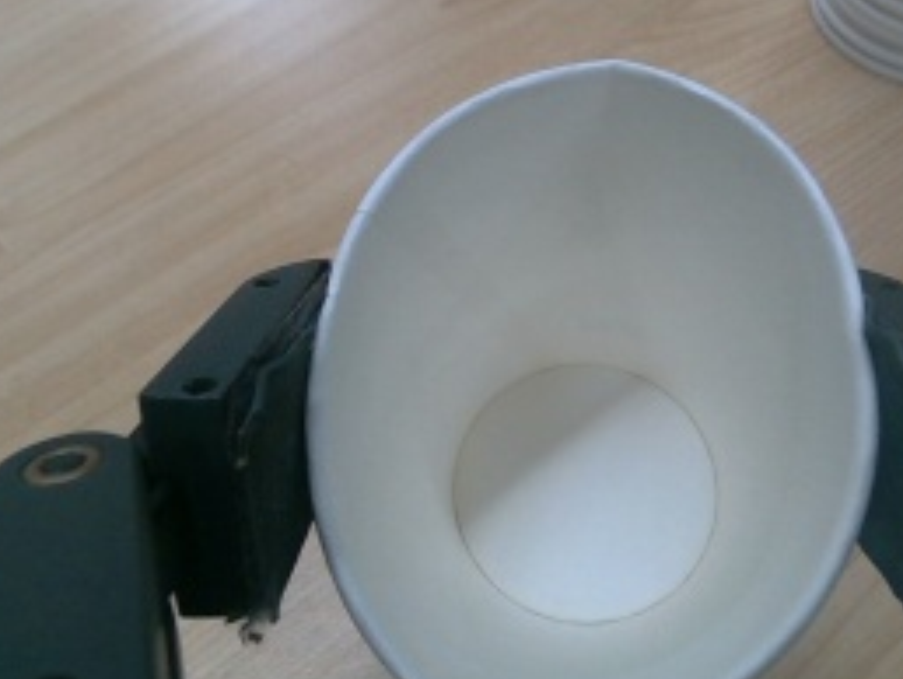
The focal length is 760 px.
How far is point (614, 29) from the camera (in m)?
0.230
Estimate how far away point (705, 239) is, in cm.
11.2
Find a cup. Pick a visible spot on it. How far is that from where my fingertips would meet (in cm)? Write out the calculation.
Where the fingertips would meet: pixel (589, 339), depth ≈ 11.2 cm
Cup: pixel (593, 432), depth ≈ 14.5 cm
Ahead = object depth − fingertip depth = 14.5 − 11.2 = 3.3 cm
Right of the fingertips ≈ 0.4 cm
Down from the fingertips ≈ 1.8 cm
Straight-line distance = √(ahead² + right² + down²) = √(3.3² + 0.4² + 1.8²) = 3.8 cm
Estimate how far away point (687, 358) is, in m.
0.134
